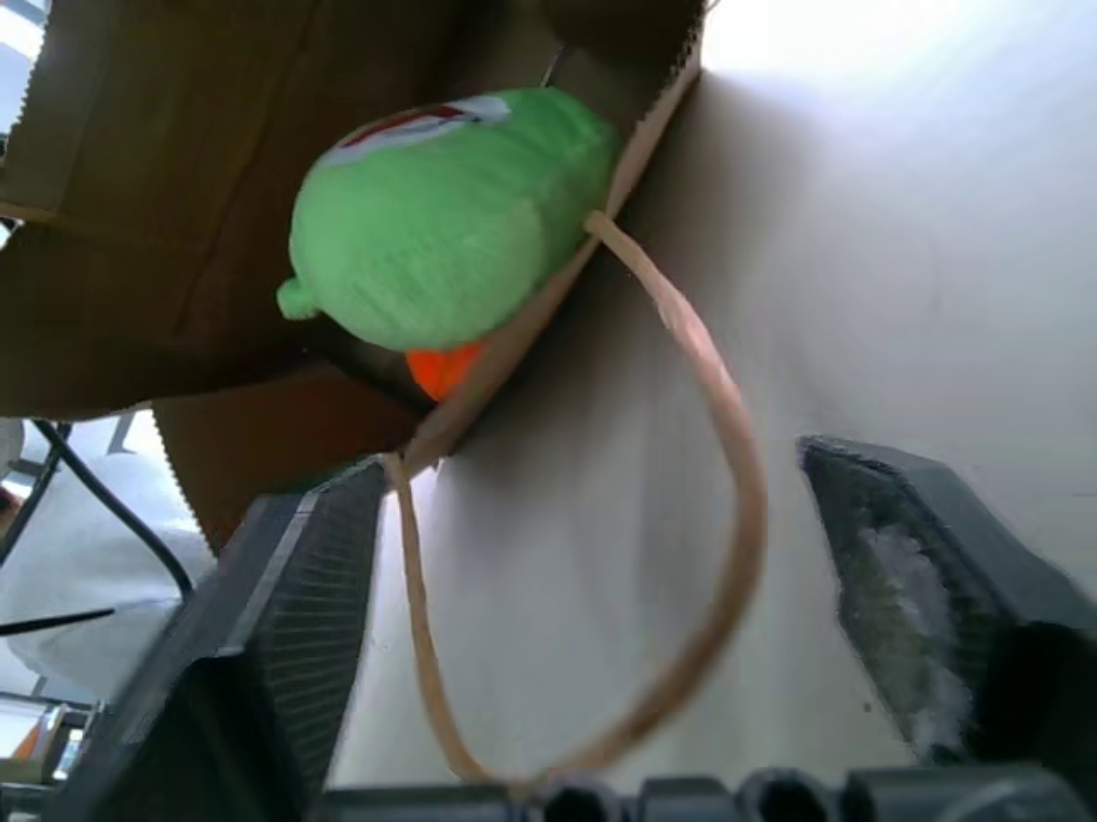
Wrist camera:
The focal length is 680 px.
To pick up the green plush toy at (432, 221), how wide is it across? -> 7.4 centimetres
From the camera, how far is the orange toy at (439, 372)? -> 21.3 centimetres
Need depth of the green plush toy at (432, 221) from the camera. -> 16.6 centimetres
